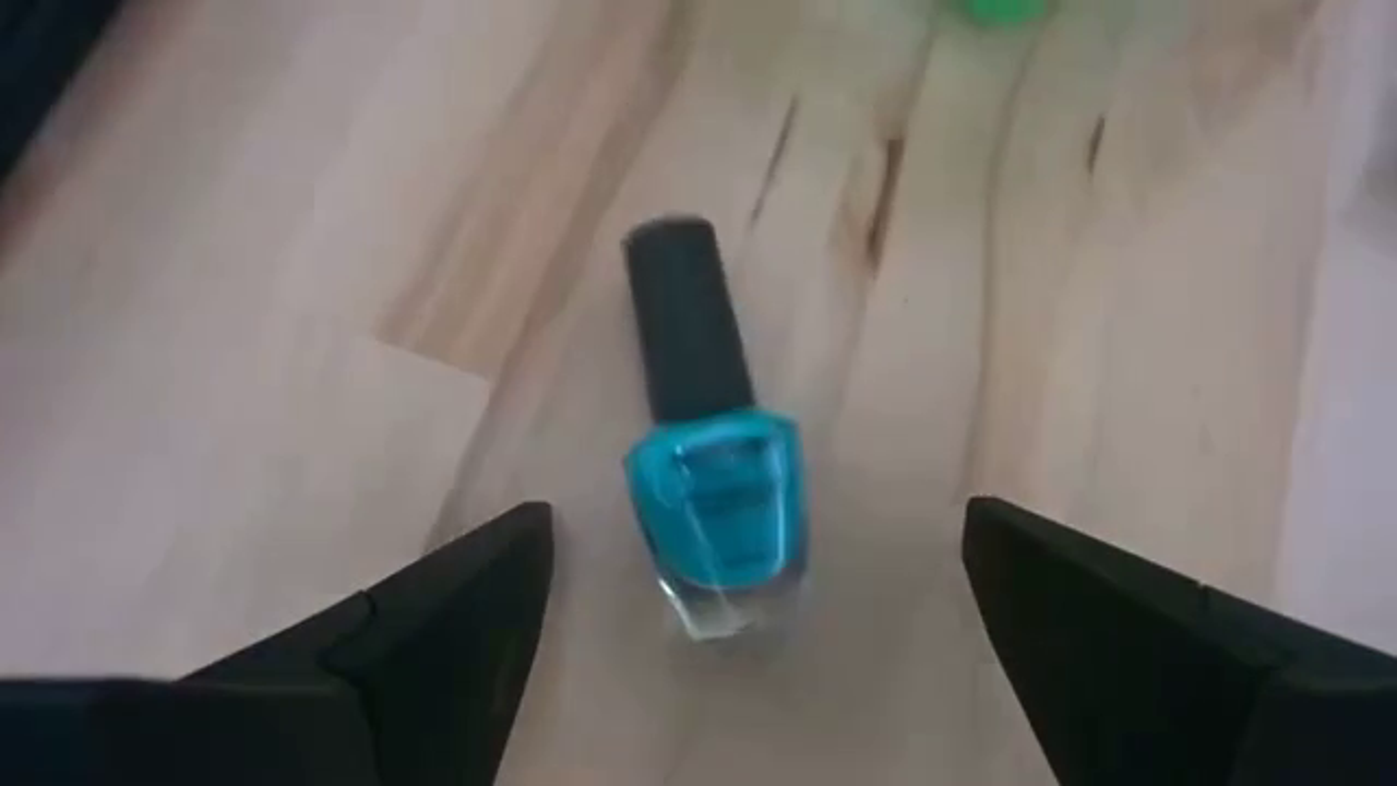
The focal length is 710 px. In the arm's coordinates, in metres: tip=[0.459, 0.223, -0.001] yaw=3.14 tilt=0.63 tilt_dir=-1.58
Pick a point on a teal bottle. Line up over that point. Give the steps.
Teal bottle: at (714, 470)
Going straight down, the gripper lands at: (768, 523)
Offset right in the picture ≈ -0.008 m
Offset up in the picture ≈ 0.007 m
Picture right, in the arm's axes = (cos(yaw), sin(yaw)) = (cos(3.14), sin(3.14)) = (-1.000, 0.002)
Picture up, in the arm's axes = (-sin(yaw), cos(yaw)) = (-0.002, -1.000)
Move = offset right × picture right + offset up × picture up = -0.008 × (-1.000, 0.002) + 0.007 × (-0.002, -1.000) = (0.008, -0.007) m
New position = tip + move = (0.459, 0.223) + (0.008, -0.007) = (0.467, 0.216) m
Length of the move = √(0.008² + (-0.007)²) = 0.011 m
Already lined up (within 0.02 m)? 0.011 < 0.02, so yes
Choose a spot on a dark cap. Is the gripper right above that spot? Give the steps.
Dark cap: at (686, 319)
Going straight down, the gripper lands at: (768, 523)
Offset right in the picture ≈ -0.013 m
Offset up in the picture ≈ 0.031 m
Picture right, in the arm's axes = (cos(yaw), sin(yaw)) = (cos(3.14), sin(3.14)) = (-1.000, 0.002)
Picture up, in the arm's axes = (-sin(yaw), cos(yaw)) = (-0.002, -1.000)
Move = offset right × picture right + offset up × picture up = -0.013 × (-1.000, 0.002) + 0.031 × (-0.002, -1.000) = (0.013, -0.031) m
New position = tip + move = (0.459, 0.223) + (0.013, -0.031) = (0.472, 0.192) m
Length of the move = √(0.013² + (-0.031)²) = 0.034 m
Lined up (within 0.02 m)? 0.034 ≥ 0.02, so no
